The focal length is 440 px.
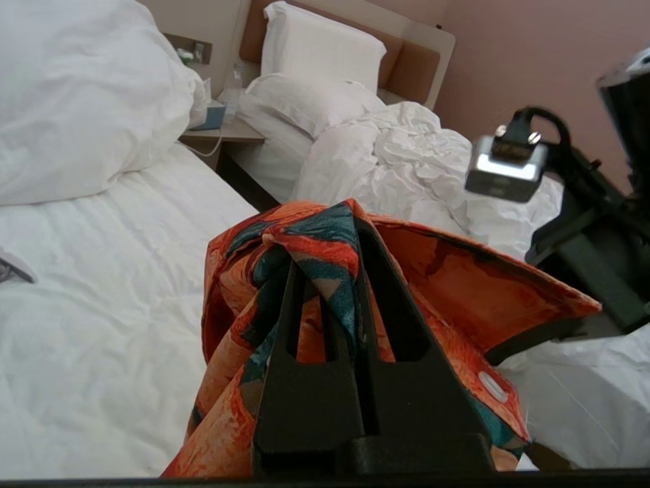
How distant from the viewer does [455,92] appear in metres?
2.450

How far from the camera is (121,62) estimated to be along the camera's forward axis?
0.930 meters

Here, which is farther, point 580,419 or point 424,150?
point 424,150

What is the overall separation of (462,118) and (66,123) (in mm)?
2107

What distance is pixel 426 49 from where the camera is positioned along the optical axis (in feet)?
7.357

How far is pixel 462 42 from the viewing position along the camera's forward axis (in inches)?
93.68

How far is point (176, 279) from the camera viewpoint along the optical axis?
714 millimetres

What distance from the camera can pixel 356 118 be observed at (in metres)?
1.572

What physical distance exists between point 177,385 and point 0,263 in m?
0.336

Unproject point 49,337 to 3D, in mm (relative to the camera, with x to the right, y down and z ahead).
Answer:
(-359, 121, 547)

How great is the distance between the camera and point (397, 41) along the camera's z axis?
2.311 metres

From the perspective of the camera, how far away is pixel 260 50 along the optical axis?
1.953 m

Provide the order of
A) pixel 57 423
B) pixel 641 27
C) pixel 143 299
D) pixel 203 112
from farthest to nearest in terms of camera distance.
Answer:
pixel 641 27, pixel 203 112, pixel 143 299, pixel 57 423

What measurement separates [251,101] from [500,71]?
51.62 inches

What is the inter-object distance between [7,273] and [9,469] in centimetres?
31.4

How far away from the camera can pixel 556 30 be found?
6.868 ft

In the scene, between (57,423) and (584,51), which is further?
(584,51)

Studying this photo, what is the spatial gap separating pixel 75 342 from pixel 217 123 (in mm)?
1275

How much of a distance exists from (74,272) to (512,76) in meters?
2.236

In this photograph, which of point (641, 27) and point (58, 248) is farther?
point (641, 27)

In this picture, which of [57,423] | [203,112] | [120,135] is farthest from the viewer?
[203,112]

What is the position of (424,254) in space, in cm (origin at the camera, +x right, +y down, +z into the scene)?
(3.6, 0.4, 16.1)

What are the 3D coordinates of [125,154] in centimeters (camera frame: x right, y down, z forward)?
(-42.9, -19.3, 92.0)
